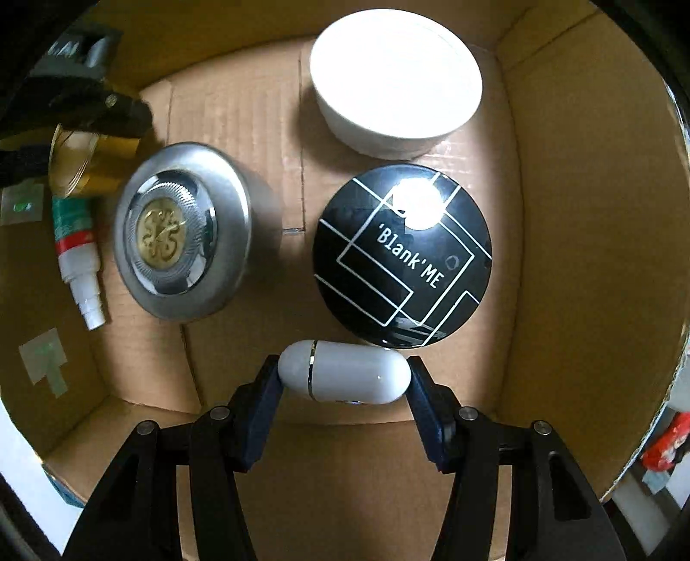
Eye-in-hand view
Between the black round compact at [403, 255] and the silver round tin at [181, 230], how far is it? Roughly 0.079 m in a straight line.
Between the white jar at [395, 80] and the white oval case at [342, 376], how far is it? Roughly 0.104 m in a straight line.
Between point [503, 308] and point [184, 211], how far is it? Roughly 0.154 m in a straight line.
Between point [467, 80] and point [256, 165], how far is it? Roughly 0.097 m in a straight line.
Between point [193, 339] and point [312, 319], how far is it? Roughly 0.072 m in a straight line.
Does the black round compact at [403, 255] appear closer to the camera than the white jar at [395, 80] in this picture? no
